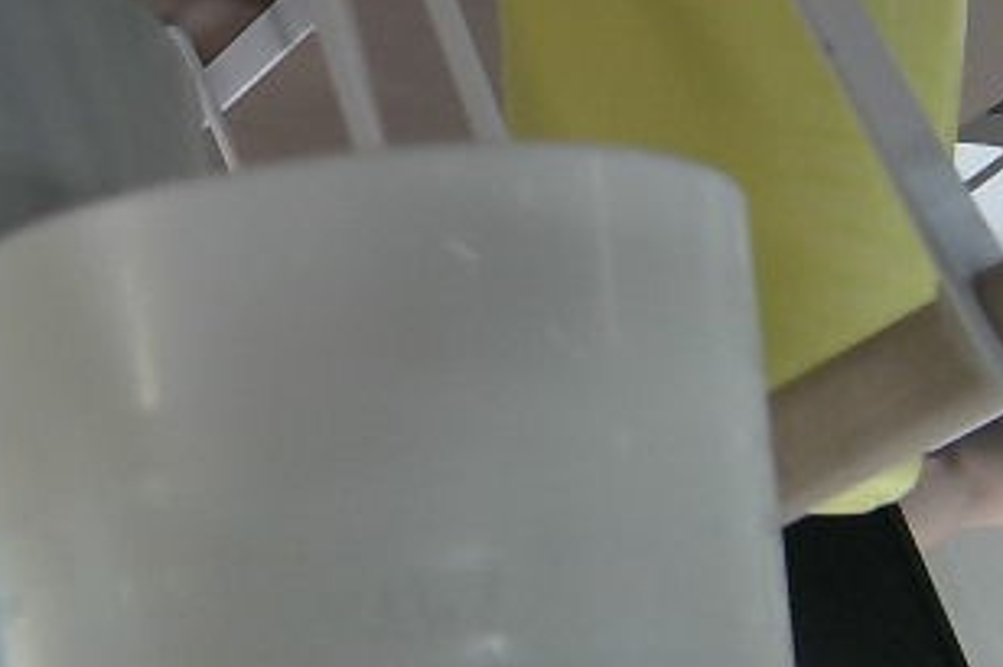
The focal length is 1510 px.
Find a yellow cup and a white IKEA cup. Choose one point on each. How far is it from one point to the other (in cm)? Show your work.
Yellow cup: at (656, 34), depth: about 22.1 cm
White IKEA cup: at (382, 483), depth: about 10.4 cm
Difference across the image: about 6.1 cm
Depth difference = 22.1 - 10.4 = 11.7 cm
Total distance = sqrt(difference across the image^2 + depth difference^2) = sqrt(6.1^2 + 11.7^2) = 13.2 cm
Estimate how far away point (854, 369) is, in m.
0.16
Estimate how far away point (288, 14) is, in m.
0.35
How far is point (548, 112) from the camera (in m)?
0.24
